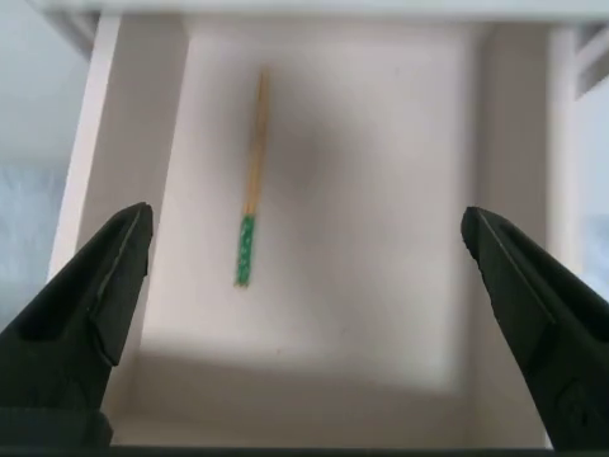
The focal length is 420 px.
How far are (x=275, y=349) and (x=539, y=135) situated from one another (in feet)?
0.991

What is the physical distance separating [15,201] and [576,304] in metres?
1.030

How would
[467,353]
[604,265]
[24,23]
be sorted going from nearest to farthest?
[24,23] < [467,353] < [604,265]

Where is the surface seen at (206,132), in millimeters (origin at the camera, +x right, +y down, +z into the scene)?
(-109, -105, 450)

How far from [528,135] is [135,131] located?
1.065ft

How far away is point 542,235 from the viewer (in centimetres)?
28.7

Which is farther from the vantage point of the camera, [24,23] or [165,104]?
[165,104]

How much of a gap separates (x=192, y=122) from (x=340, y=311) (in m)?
0.258

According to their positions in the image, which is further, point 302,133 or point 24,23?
point 302,133

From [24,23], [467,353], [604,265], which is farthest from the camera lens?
[604,265]

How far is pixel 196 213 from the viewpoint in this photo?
0.447 meters

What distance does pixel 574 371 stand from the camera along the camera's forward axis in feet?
0.275

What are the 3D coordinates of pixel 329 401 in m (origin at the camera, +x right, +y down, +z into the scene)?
(0.024, 0.174, 0.418)

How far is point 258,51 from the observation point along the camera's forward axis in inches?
17.76

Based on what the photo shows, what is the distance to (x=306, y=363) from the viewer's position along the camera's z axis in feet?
1.395

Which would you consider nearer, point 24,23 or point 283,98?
point 24,23

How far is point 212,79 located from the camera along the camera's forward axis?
0.450m

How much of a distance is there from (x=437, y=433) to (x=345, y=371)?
103 millimetres

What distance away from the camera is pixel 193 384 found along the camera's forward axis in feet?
1.403

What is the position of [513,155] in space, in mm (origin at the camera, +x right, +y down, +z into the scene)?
(165, -58, 339)

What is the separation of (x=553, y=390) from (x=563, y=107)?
10.31 inches

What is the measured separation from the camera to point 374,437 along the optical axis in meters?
0.412

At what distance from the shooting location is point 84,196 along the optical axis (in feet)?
1.011
